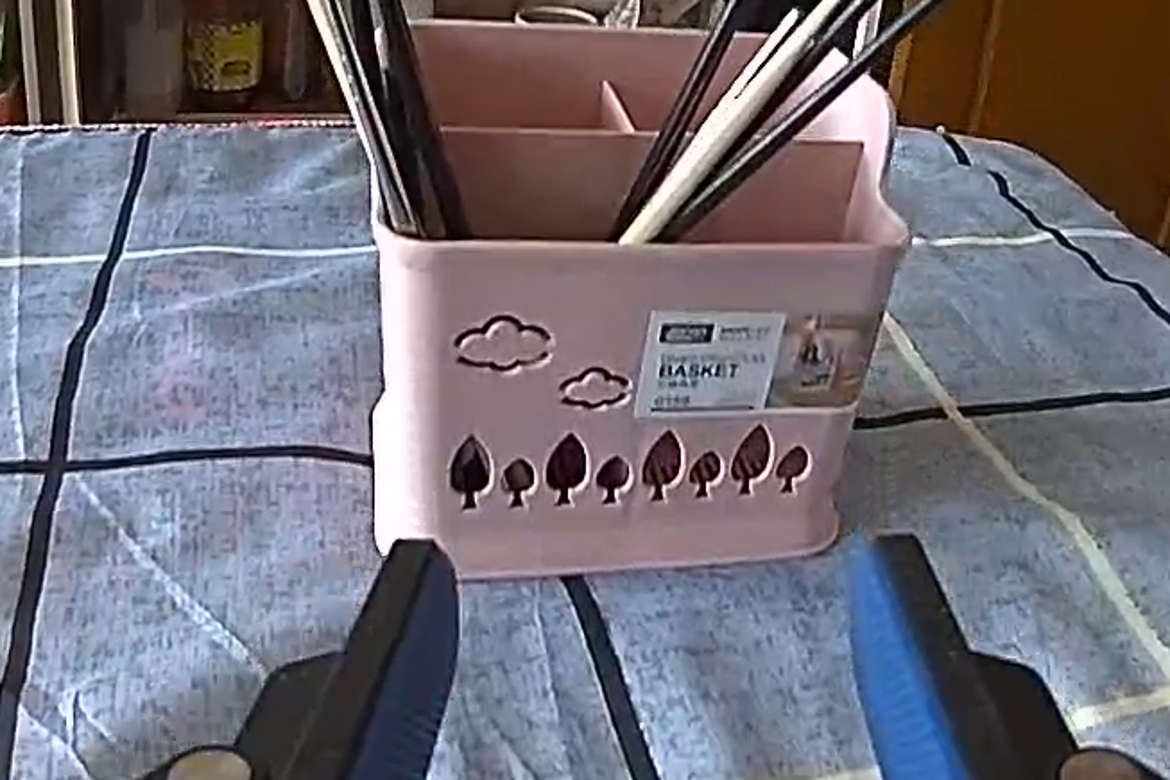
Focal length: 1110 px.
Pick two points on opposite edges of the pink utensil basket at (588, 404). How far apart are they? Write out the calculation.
Real size ≈ 17.1 cm
Edge pixels: (631, 567), (648, 31)
Size in pixels = sqrt((648 - 631)^2 + (567 - 31)^2) = 536 px
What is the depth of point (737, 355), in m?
0.306
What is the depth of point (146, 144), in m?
0.556
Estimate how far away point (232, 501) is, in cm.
32.8
